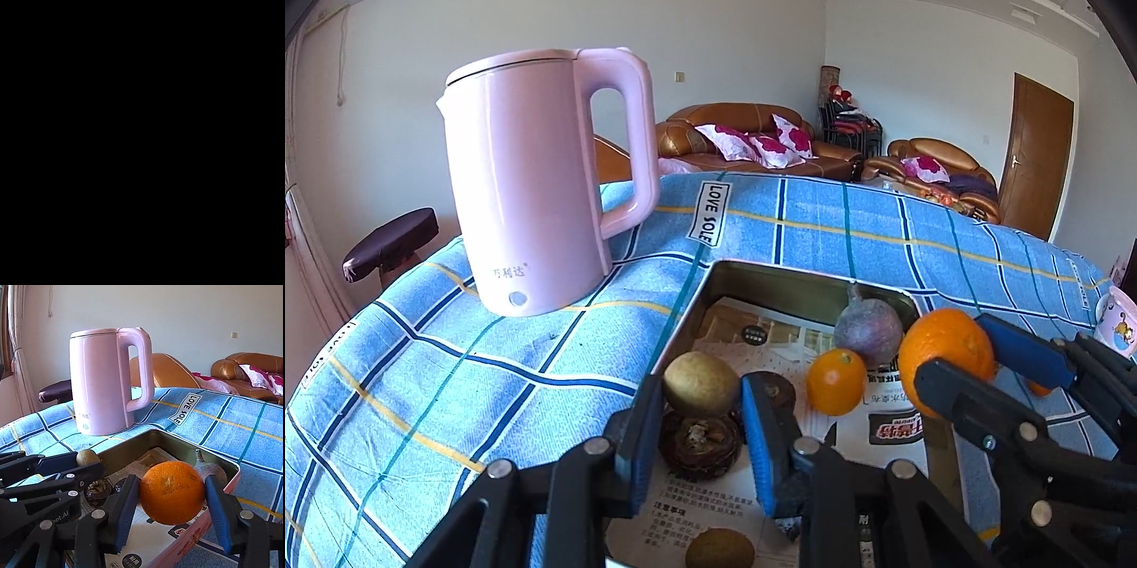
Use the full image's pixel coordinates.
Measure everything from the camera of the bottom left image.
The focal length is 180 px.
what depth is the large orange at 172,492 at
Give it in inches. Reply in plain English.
The large orange at 172,492 sits 4.1 inches from the camera.
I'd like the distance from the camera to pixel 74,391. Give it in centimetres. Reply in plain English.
The camera is separated from pixel 74,391 by 37.0 centimetres.
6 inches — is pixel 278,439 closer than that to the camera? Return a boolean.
False
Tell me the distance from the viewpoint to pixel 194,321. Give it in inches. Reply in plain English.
Measured from the camera, pixel 194,321 is 80.9 inches away.
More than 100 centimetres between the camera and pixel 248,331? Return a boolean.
True
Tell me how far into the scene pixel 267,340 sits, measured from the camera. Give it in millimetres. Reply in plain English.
In camera coordinates, pixel 267,340 has a depth of 2256 millimetres.
